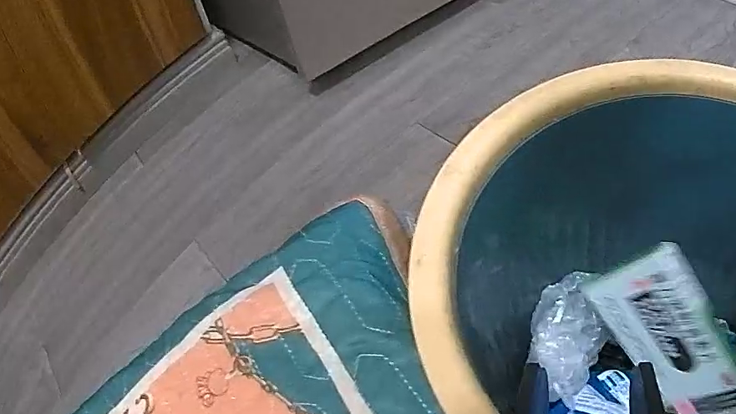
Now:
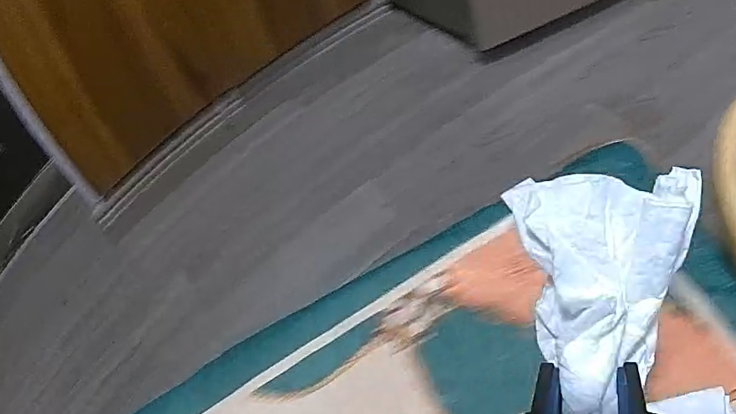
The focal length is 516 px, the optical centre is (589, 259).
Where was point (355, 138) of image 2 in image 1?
[185, 193]
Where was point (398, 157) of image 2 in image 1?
[221, 212]
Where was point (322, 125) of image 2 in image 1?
[158, 181]
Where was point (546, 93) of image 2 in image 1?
[371, 122]
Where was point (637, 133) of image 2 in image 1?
hidden
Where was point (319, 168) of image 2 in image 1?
[152, 230]
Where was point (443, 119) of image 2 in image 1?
[265, 164]
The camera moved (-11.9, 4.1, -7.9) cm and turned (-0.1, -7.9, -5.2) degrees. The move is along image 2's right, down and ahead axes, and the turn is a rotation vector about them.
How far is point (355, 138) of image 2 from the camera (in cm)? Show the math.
Match in image 1: (185, 193)
Lens distortion: too large to triangulate
Estimated depth ≈ 69.3 cm
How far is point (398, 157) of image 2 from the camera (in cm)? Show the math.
Match in image 1: (221, 212)
Lens distortion: too large to triangulate
Estimated depth ≈ 66.8 cm
